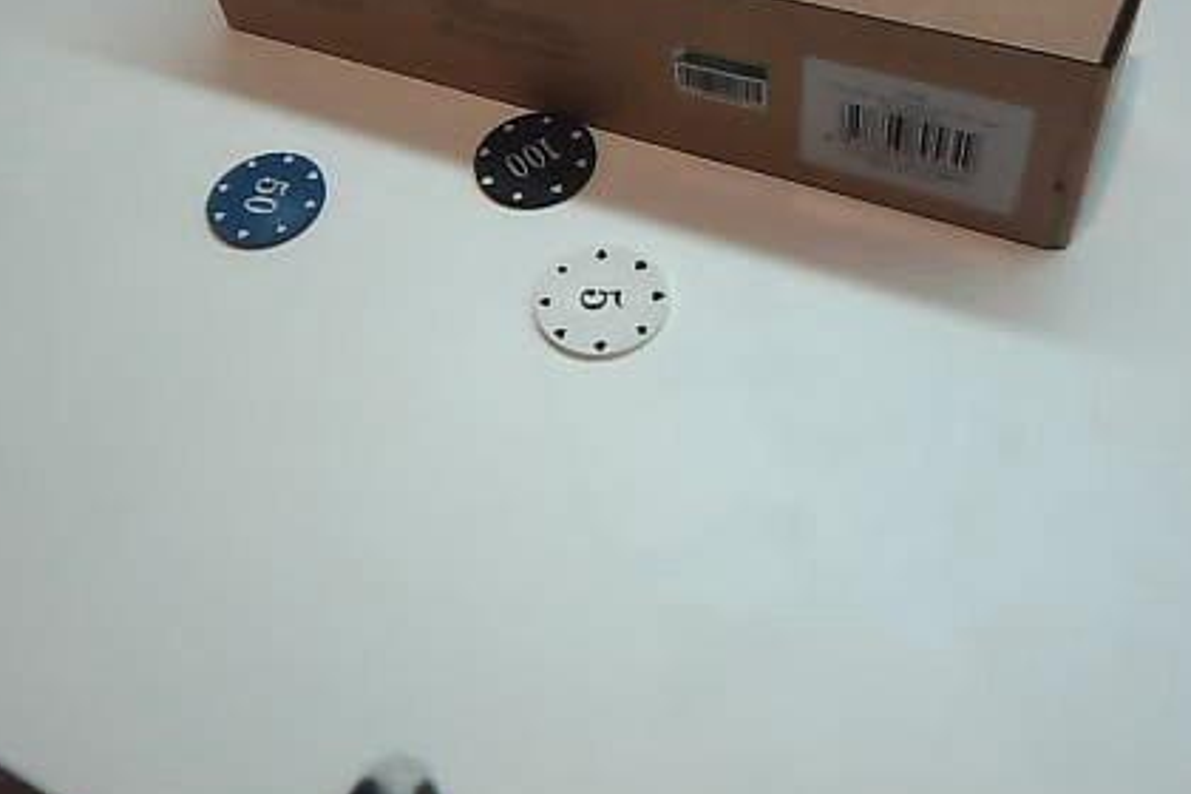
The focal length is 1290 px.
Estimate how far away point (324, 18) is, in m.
0.436
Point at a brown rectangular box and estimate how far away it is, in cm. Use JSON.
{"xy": [670, 4], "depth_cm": 35.4}
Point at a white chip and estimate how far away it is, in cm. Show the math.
Position in the image: (602, 302)
Endpoints: (531, 303), (667, 303)
Size in the image = 667 - 531 = 136 px
Physical size ≈ 3.9 cm
Distance from the camera = focal length × physical size / size in the image = 1290 × 3.9 / 136 = 37.0 cm
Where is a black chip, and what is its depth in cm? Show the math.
Position in the image: (537, 160)
Endpoints: (474, 160), (596, 160)
Size in the image = 596 - 474 = 122 px
Physical size ≈ 3.9 cm
Distance from the camera = focal length × physical size / size in the image = 1290 × 3.9 / 122 = 41.2 cm
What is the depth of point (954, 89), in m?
0.328
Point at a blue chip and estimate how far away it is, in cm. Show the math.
Position in the image: (267, 199)
Endpoints: (209, 215), (327, 185)
Size in the image = √((327 - 209)² + (215 - 185)²) = 122 px
Physical size ≈ 3.9 cm
Distance from the camera = focal length × physical size / size in the image = 1290 × 3.9 / 122 = 41.2 cm
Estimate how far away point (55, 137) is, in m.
0.448
